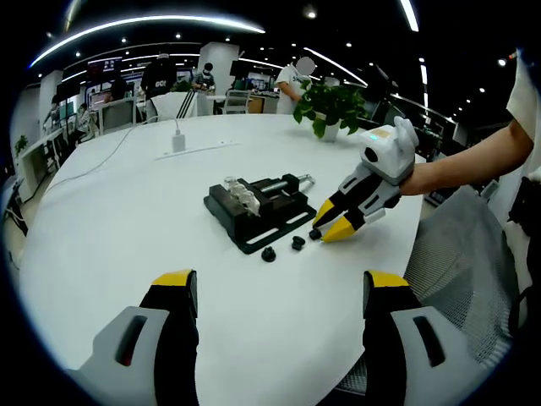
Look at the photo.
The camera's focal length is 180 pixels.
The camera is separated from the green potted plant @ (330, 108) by 69.9 cm.
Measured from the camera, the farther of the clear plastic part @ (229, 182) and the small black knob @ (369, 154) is the clear plastic part.
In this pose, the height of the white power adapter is 5.6 cm.
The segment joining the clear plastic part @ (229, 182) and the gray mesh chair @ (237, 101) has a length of 350.7 cm.
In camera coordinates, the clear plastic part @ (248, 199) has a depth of 23.9 cm.
